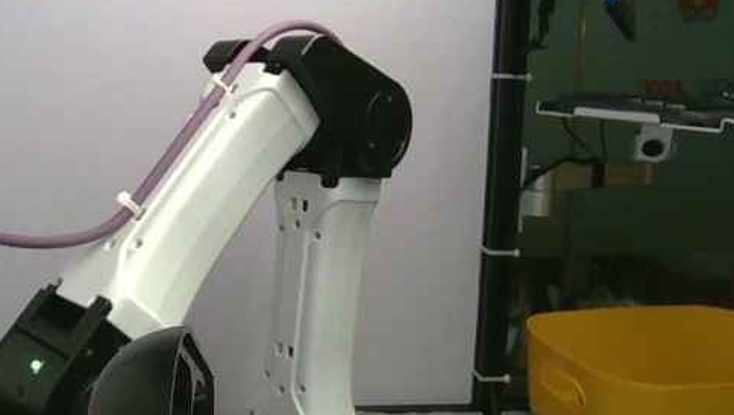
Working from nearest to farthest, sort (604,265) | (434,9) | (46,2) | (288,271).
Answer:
1. (288,271)
2. (46,2)
3. (434,9)
4. (604,265)

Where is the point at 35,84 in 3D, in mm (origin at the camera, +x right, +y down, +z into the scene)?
(-376, -141, 701)

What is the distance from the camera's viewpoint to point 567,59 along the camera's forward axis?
8.903ft

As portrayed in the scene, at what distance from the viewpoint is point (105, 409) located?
0.25m

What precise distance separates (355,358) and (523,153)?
321mm

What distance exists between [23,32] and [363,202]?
48.6 centimetres

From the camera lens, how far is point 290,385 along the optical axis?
0.46 meters

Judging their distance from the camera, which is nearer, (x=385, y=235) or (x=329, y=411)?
(x=329, y=411)

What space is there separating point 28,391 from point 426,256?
0.59m

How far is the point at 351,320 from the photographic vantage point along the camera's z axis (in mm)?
474

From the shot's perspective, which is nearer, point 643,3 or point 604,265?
point 643,3

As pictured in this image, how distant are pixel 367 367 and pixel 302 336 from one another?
40.4cm

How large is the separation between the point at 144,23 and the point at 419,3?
1.033ft

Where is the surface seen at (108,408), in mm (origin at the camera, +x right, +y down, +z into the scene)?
(-104, 81, 252)

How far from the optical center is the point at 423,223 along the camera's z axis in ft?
2.70

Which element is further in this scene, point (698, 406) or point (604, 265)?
point (604, 265)

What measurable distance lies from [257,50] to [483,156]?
46.1 centimetres

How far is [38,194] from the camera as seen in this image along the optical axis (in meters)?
0.72

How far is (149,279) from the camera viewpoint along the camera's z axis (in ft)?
1.08

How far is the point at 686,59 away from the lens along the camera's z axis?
9.185ft

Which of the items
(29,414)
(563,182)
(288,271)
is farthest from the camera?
(563,182)

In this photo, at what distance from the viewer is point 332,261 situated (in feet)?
1.48

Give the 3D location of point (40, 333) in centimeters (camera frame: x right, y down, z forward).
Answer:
(-16.5, 6.4, 31.2)
